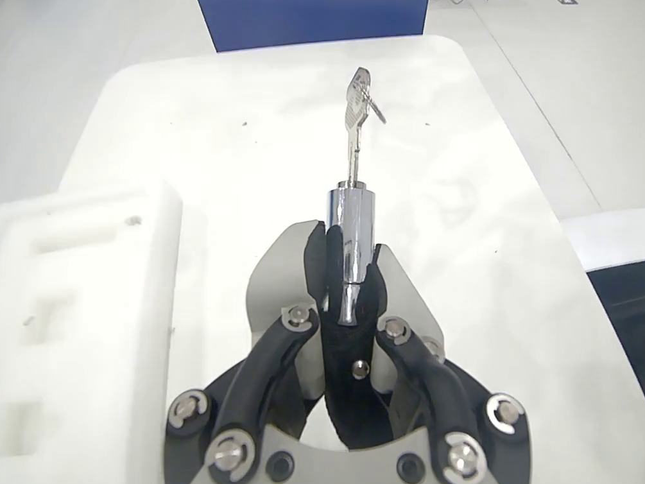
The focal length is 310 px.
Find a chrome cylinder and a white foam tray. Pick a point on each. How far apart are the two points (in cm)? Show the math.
Chrome cylinder: at (349, 204), depth ≈ 11.5 cm
White foam tray: at (67, 294), depth ≈ 27.4 cm
Difference across the image ≈ 26.9 cm
Depth difference = 27.4 − 11.5 = 15.9 cm
Straight-line distance = √(difference across the image² + depth difference²) = √(26.9² + 15.9²) = 31.2 cm
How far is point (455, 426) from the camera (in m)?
0.063
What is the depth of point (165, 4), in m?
1.848
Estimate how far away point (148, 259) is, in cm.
28.6
